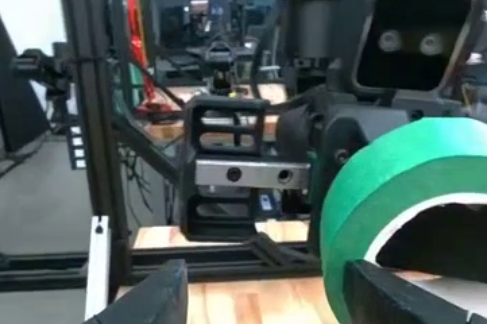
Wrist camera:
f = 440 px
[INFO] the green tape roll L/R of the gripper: Right
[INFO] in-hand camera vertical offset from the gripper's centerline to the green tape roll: Up 0.03 m
